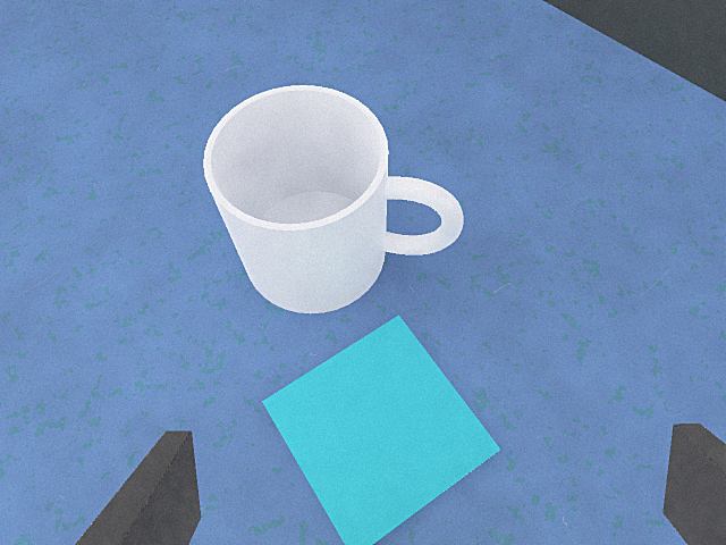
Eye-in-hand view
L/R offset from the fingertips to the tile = Left by 0.008 m
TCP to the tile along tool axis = 0.132 m
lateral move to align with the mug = Left by 0.045 m
